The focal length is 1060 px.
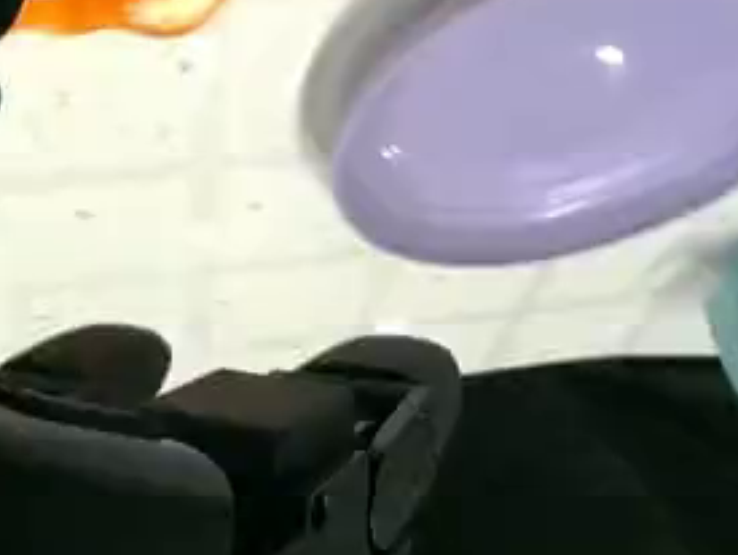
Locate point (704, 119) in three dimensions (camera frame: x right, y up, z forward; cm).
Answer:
(13.2, 6.3, 43.4)

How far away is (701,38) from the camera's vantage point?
39.3 cm

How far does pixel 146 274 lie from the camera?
45.2 centimetres

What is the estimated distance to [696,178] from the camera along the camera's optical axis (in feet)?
1.496

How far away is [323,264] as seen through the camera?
479 mm

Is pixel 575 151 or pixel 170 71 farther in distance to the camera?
pixel 575 151

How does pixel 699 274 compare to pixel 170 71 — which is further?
pixel 699 274

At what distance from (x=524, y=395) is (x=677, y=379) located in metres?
0.165

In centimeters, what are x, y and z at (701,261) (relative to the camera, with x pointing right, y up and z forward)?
(17.5, 0.9, 58.4)

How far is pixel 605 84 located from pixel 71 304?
24.1 centimetres

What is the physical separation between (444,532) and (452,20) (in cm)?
63.8

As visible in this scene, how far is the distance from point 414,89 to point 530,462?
2.044 ft

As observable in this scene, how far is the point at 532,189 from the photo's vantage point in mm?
453

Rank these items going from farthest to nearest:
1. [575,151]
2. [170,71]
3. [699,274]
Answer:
[699,274], [575,151], [170,71]

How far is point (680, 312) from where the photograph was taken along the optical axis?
0.636m

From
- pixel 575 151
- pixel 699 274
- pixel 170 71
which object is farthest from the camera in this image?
pixel 699 274

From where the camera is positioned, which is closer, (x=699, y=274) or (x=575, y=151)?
(x=575, y=151)

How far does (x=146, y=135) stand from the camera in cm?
36.8

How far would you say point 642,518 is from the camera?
3.129 feet

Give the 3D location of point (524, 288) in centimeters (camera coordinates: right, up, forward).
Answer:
(7.9, -0.5, 55.7)

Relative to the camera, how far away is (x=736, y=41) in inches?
15.65

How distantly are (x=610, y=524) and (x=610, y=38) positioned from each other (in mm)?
645

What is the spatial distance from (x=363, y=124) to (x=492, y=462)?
61.3 centimetres
